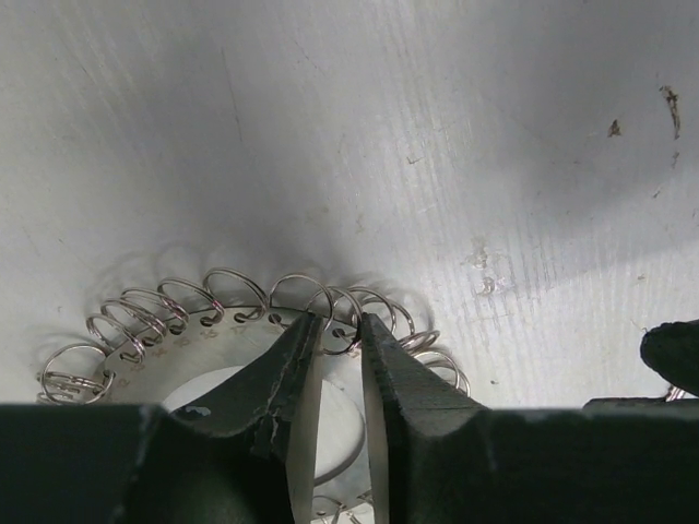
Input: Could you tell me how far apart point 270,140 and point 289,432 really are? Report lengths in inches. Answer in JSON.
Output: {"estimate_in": 2.9}
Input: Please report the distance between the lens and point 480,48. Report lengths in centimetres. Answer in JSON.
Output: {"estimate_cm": 10.6}
